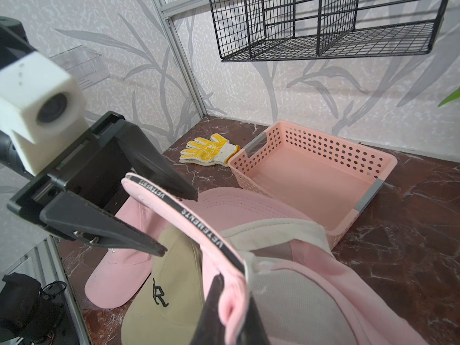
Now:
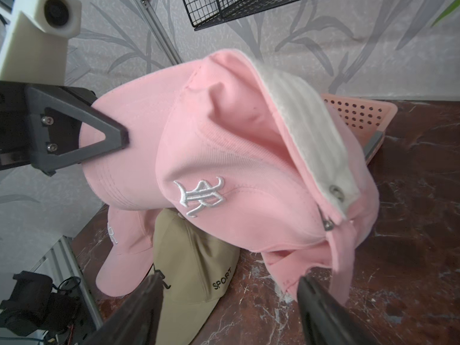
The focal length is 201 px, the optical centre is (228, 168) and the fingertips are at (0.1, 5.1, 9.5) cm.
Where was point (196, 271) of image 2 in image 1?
[197, 293]
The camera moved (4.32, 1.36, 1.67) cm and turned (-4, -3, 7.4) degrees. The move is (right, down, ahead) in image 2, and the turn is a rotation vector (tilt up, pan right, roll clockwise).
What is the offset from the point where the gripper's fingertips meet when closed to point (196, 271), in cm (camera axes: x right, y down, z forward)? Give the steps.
Match in image 1: (197, 293)
Lens distortion: small
Corrected for the turn = (197, 293) rotated by (4, 3, -7.4) degrees = (223, 276)
Parallax in x = 223 - 196 = 27 px
Pixels from centre = 223 - 228 = -5 px
Depth = (focal length * move right - pixels from centre * move ahead) / parallax = (201 * 4.32 - (-5) * 1.67) / 27 = (868.32 - (-8.35)) / 27 = 876.67 / 27 = 32.5 cm
Right of the camera ~ -5.1 cm
Down from the camera ~ 15.4 cm
From the fingertips = (right, down, depth) - fingertips = (-5.1, 15.4, 32.5) - (0.1, 5.1, 9.5) = (-5.2, 10.3, 23.0) cm
If I closed now, would that point be between the fingertips? no
